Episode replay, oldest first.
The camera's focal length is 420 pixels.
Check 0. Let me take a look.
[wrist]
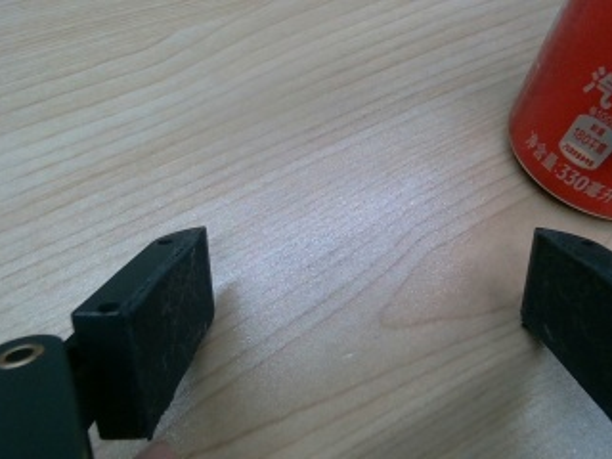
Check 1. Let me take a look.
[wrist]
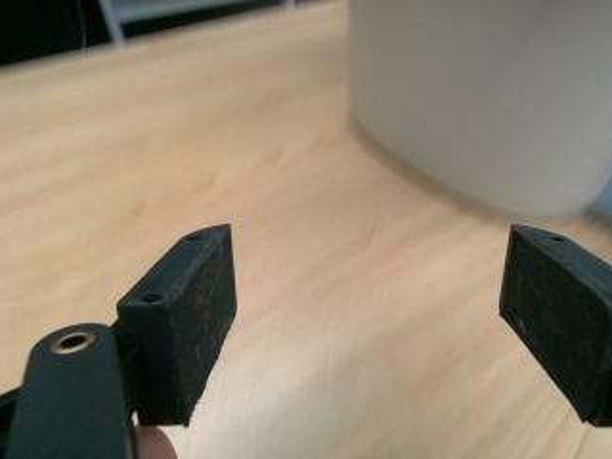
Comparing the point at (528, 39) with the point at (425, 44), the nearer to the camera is the point at (528, 39).
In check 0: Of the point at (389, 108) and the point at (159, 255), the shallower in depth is the point at (159, 255).
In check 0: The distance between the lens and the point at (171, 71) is 15 centimeters.
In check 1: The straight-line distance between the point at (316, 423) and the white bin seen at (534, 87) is 17 centimeters.
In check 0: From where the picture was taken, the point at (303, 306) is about 10 centimeters away.
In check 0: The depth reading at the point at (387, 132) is 13 centimeters.
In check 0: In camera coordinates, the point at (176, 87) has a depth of 14 centimeters.
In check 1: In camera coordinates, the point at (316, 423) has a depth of 15 centimeters.
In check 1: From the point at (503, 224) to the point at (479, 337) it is 8 centimeters.
